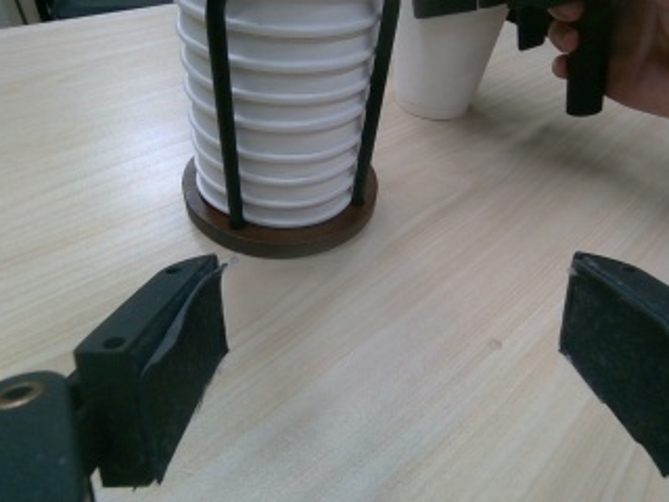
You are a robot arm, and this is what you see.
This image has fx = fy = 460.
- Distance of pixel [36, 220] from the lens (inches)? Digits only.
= 9.2
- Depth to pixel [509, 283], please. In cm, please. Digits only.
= 22.9
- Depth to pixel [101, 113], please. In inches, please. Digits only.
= 12.0
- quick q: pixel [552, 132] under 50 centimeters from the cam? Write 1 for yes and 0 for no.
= 1
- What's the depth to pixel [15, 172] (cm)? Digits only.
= 25.7
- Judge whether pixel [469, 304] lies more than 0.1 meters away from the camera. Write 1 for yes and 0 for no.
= 1
